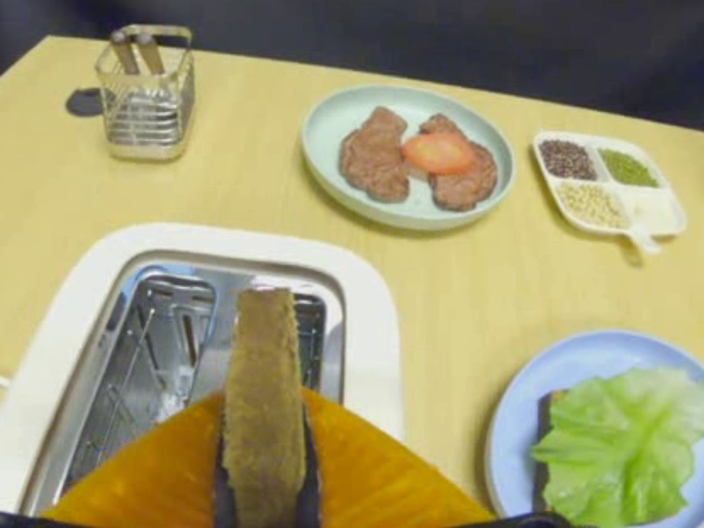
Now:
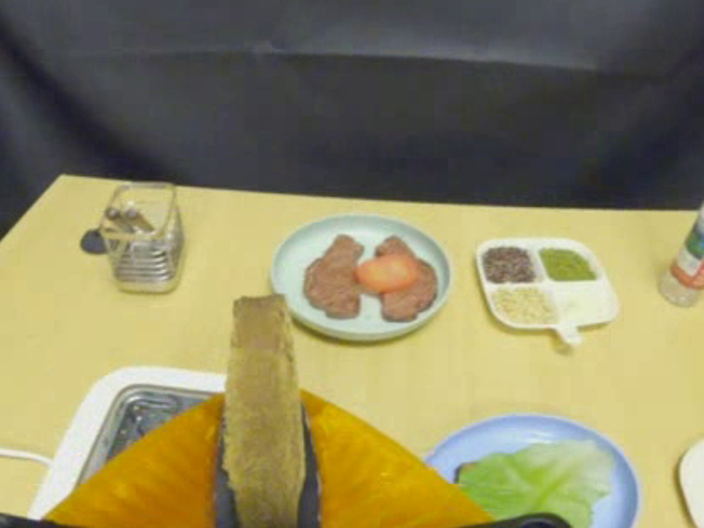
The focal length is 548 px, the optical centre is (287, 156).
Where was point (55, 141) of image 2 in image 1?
[44, 1]
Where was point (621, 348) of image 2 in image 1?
[693, 268]
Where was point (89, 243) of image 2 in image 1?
[77, 104]
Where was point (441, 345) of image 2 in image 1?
[505, 242]
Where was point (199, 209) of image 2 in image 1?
[213, 66]
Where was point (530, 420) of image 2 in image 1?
[618, 338]
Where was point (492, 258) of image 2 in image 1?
[550, 151]
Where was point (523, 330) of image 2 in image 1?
[592, 233]
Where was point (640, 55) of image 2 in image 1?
out of view
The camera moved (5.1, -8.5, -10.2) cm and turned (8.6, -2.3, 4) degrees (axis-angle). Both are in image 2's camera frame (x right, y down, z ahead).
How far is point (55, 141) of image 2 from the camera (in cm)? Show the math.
Same point in image 1: (44, 1)
Lens distortion: too large to triangulate
Depth ≈ 88.2 cm
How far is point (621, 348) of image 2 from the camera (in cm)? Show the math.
Same point in image 1: (693, 268)
Lens distortion: too large to triangulate
Depth ≈ 46.6 cm
